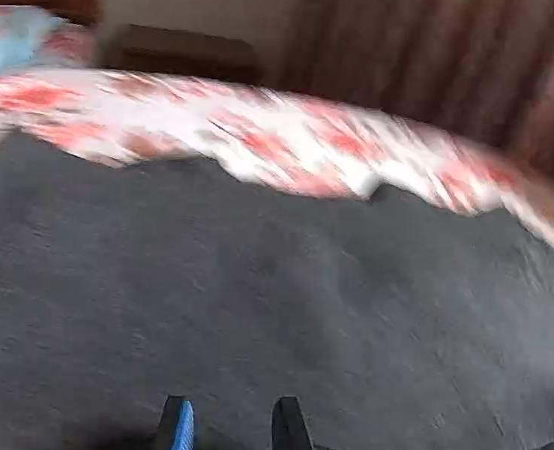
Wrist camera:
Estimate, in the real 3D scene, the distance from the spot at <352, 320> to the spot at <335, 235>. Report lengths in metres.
0.066
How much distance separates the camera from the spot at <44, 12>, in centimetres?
128.4
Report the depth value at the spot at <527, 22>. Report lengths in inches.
24.7
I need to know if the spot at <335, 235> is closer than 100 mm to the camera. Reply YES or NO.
NO
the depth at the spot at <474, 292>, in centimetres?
24.2
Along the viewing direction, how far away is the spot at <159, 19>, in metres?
1.662
